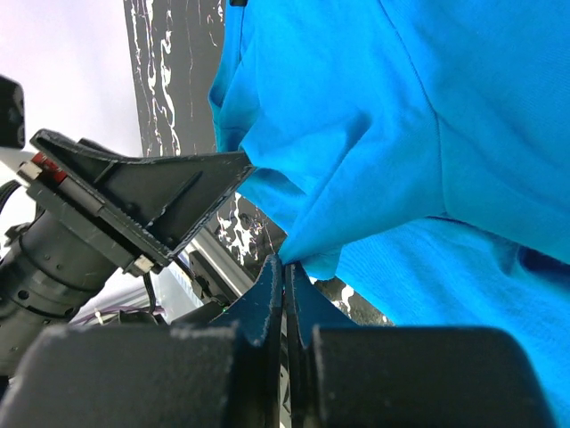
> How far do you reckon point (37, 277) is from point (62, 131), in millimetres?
322 mm
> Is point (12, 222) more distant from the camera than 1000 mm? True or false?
False
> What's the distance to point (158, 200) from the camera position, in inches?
8.2 in
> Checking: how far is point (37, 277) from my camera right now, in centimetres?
20.4 cm
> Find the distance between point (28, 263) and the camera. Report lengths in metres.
0.204 m
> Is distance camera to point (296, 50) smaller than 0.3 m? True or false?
True
